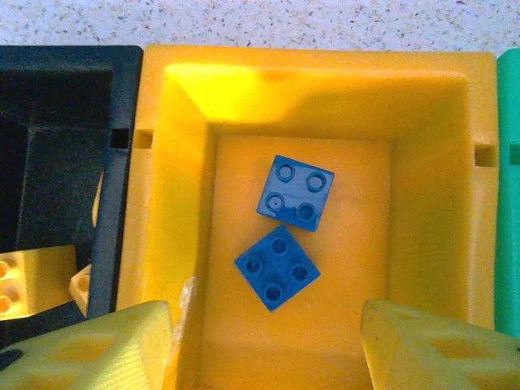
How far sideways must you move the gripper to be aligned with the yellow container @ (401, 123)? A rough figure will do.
Right 61mm.
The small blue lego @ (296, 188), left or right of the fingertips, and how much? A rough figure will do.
Right 16mm.
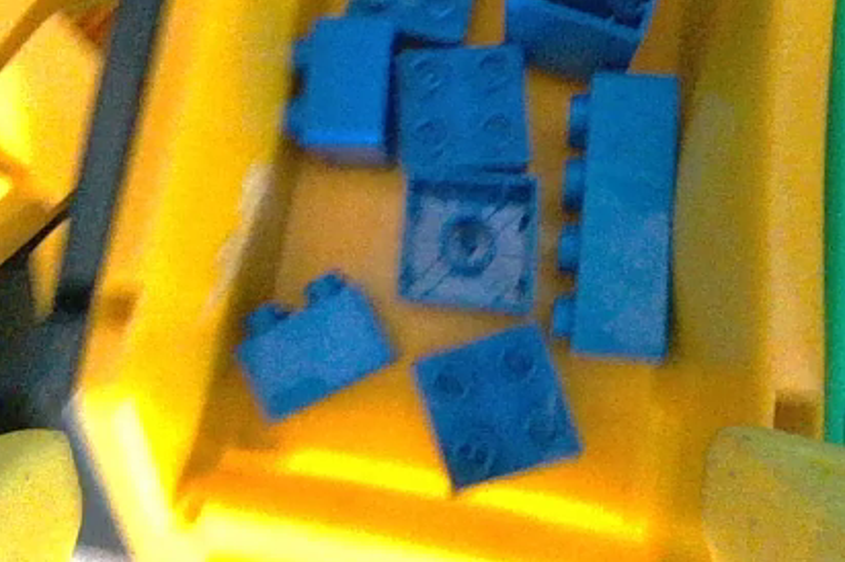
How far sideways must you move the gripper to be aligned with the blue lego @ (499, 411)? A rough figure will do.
Right 26mm.
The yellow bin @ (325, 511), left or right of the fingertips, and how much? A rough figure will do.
Left 12mm.
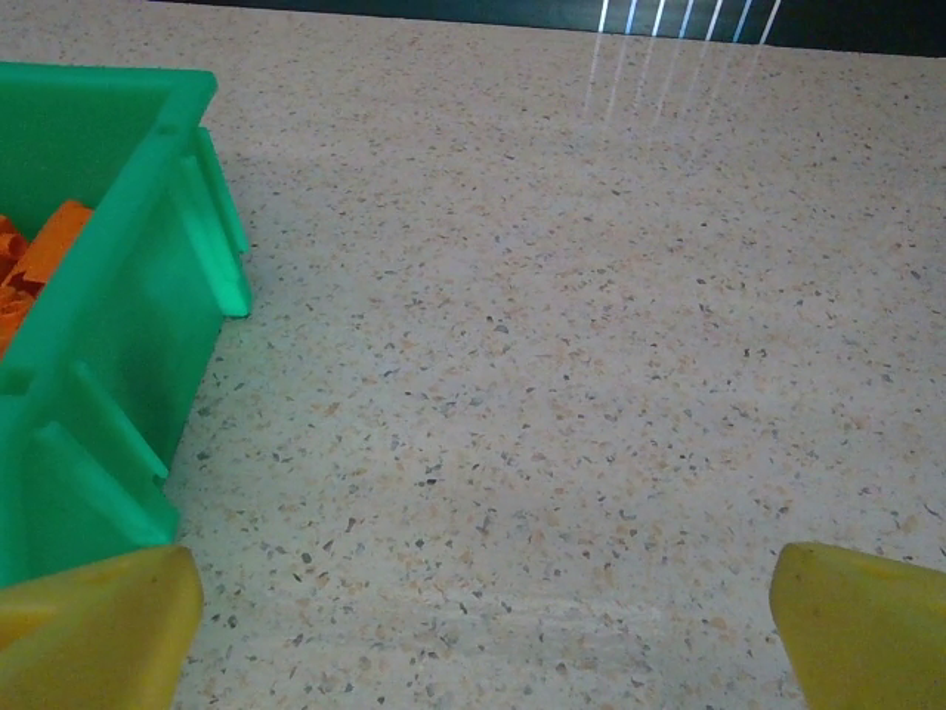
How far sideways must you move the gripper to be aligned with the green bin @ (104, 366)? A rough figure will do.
Left 91mm.
